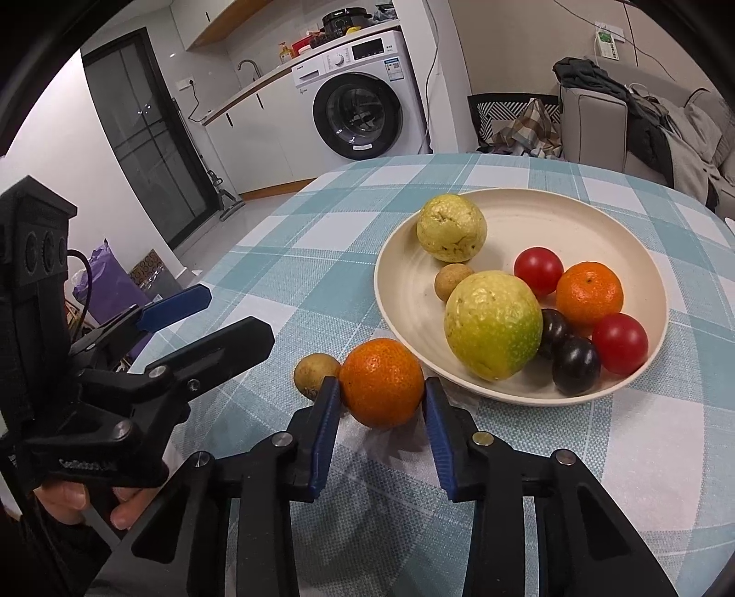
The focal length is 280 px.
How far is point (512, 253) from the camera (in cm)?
18.9
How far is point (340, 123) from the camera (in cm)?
119.1
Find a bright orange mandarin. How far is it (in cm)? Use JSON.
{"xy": [381, 378], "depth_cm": 10.8}
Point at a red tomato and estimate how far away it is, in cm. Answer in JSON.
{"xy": [619, 336], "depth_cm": 9.1}
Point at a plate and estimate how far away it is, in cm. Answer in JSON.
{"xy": [524, 218], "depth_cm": 20.8}
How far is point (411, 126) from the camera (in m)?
1.052
